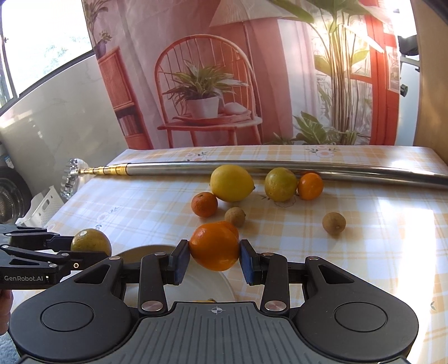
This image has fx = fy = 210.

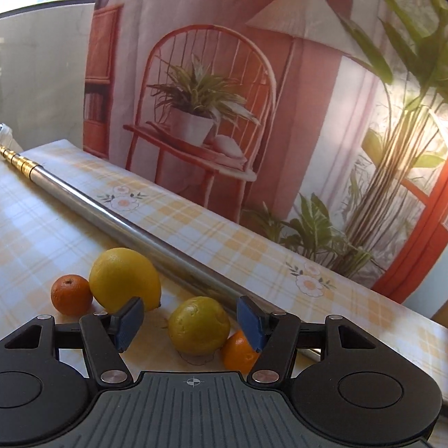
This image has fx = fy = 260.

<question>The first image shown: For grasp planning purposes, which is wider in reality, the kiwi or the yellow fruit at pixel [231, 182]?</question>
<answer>the yellow fruit</answer>
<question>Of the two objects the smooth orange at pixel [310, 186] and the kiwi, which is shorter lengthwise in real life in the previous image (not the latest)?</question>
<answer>the kiwi</answer>
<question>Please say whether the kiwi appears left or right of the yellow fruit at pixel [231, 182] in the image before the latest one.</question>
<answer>right</answer>
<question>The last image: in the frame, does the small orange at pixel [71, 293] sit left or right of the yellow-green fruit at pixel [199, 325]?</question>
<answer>left</answer>
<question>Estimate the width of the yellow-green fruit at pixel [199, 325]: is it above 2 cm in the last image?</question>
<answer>yep</answer>
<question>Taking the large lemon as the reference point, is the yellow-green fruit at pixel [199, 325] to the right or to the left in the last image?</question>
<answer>right</answer>
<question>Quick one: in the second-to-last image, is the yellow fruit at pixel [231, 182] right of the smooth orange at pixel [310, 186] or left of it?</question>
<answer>left</answer>
